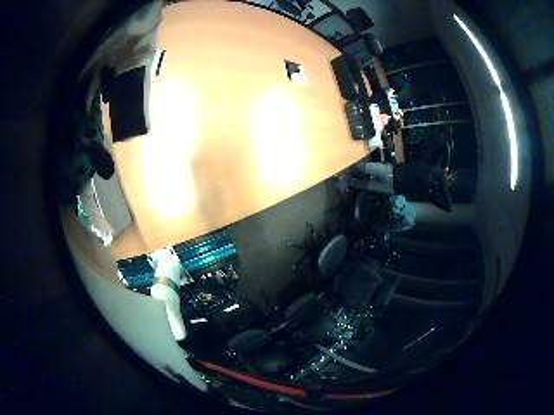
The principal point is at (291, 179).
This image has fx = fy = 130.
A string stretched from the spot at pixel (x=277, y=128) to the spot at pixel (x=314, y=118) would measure 29 cm.
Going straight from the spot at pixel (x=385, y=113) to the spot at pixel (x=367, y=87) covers 64 cm.
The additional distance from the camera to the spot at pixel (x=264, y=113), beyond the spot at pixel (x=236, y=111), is 8 cm.
